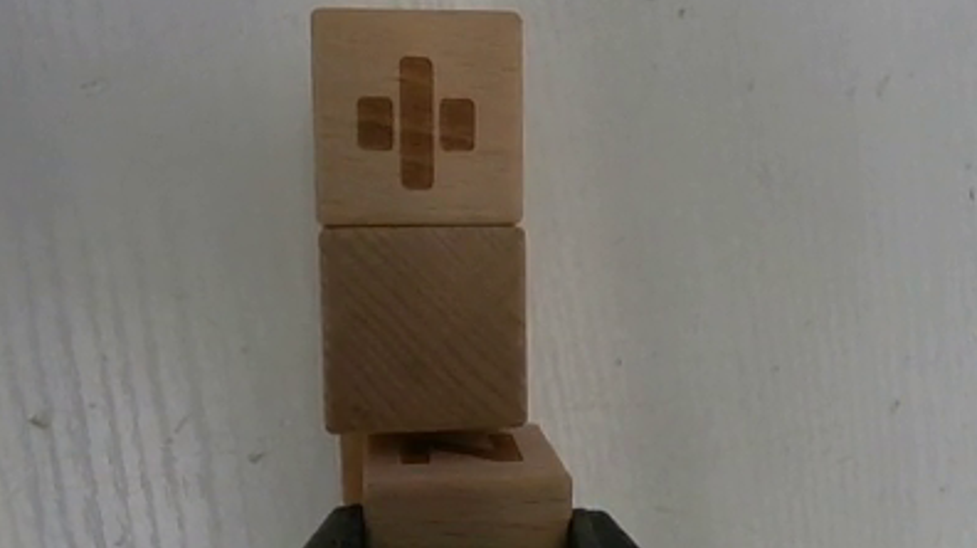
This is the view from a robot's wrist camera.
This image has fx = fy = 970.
Prompt: what depth is the marked block at [413, 85] at
Measure in cm. Answer in JSON.
Response: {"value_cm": 13.5}

Prompt: What's the plain cube at [425, 302]'s width, in cm? Answer in JSON.
Response: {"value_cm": 2.9}

Prompt: With the gripper opened to 4 centimeters, will the marked block at [413, 85] fit between the fingers? Answer in JSON.
Response: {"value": true}

Prompt: What's the range from the camera to the plain cube at [425, 302], in cm? Answer in JSON.
Response: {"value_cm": 13.9}

